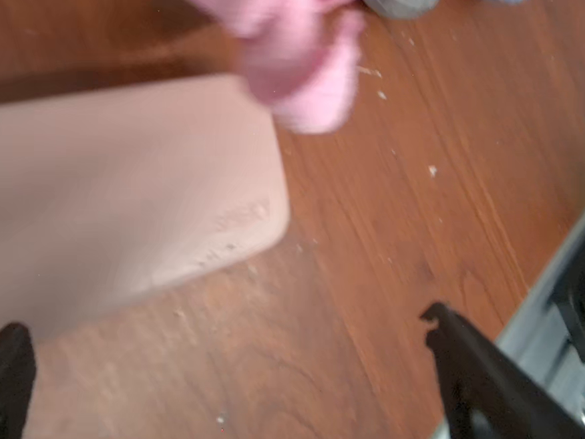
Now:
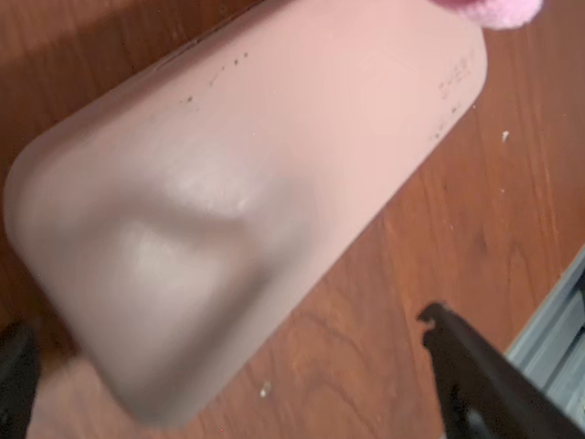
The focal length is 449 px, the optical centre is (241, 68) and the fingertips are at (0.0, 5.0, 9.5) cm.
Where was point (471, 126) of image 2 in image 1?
[391, 167]
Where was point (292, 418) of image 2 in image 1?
out of view
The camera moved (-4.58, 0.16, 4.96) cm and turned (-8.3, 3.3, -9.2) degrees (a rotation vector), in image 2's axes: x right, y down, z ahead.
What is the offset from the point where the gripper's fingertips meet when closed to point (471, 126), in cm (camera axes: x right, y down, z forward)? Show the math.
Match in image 1: (391, 167)
Lens distortion: small
Without the rotation = (391, 167) rotated by (8.3, -3.3, 9.2) degrees = (348, 119)
Disparity in x = 348 - 471 = -123 px
Pixels from centre = 348 - 241 = 107 px
Depth = (focal length × move right - pixels from centre × move ahead) / disparity = (449 × (-4.58) - 107 × 4.96) / (-123) = (-2056.42 - 530.72) / (-123) = -2587.14 / (-123) = 21.0 cm
Right of the camera ≈ 10.7 cm
Down from the camera ≈ 2.5 cm
Offset = (right, down, depth) - fingertips = (10.7, 2.5, 21.0) - (0.0, 5.0, 9.5) = (10.7, -2.5, 11.5) cm
Between the fingers? no
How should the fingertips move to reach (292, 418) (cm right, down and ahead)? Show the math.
Match in image 1: out of view, so can't triangulate
Depth ≈ 15.7 cm
Right of the camera ≈ 1.8 cm
Down from the camera ≈ 11.5 cm
Offset = (right, down, depth) - fingertips = (1.8, 11.5, 15.7) - (0.0, 5.0, 9.5) = (1.8, 6.5, 6.2) cm
Between the fingers? no
